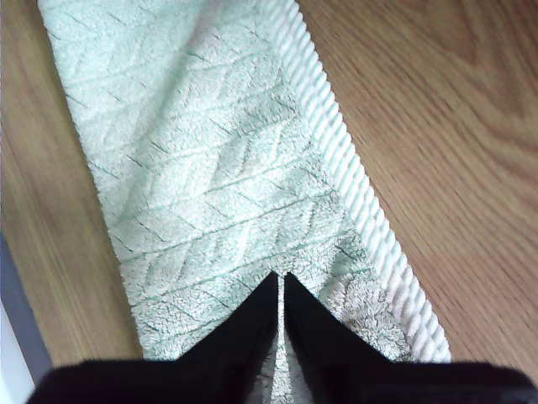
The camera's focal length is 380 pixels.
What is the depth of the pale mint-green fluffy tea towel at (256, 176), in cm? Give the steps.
Physical size ≈ 13.8 cm
Opposite edges: (105, 222), (353, 147)
Size in the image = √((353 - 105)² + (222 - 147)²) = 259 px
Distance from the camera = focal length × physical size / size in the image = 380 × 13.8 / 259 = 20.2 cm
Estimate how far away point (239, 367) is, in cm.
6.7
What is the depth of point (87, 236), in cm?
21.7
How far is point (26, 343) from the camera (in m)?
0.21
